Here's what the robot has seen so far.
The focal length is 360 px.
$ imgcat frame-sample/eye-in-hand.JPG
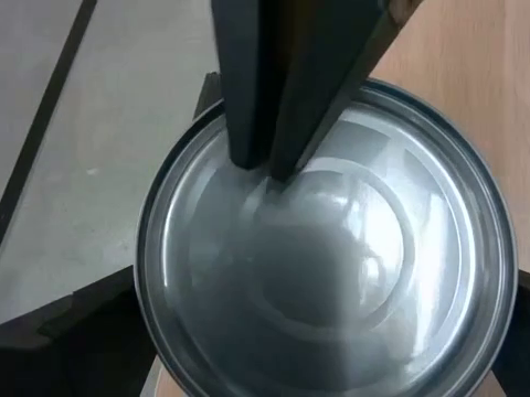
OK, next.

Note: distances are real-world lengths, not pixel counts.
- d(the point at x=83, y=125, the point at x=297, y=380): 1.469 metres
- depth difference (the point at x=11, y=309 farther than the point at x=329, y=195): 1.107 metres
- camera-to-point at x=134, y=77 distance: 1.369 metres
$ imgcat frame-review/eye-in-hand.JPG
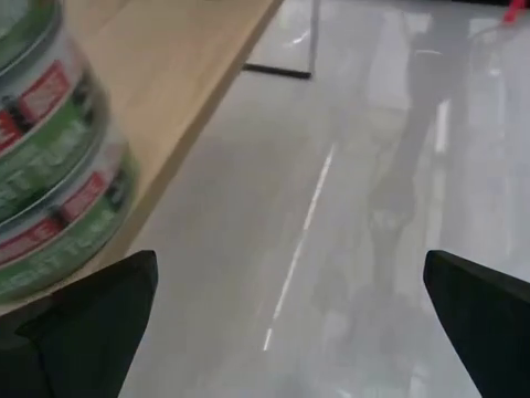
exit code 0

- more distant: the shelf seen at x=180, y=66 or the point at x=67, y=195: the shelf seen at x=180, y=66
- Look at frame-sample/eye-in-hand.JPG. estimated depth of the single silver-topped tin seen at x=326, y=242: 0.081 metres
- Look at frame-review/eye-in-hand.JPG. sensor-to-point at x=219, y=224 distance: 0.297 metres
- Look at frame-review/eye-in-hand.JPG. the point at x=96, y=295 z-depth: 0.074 metres
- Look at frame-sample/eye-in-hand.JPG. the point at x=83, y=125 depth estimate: 1.346 metres
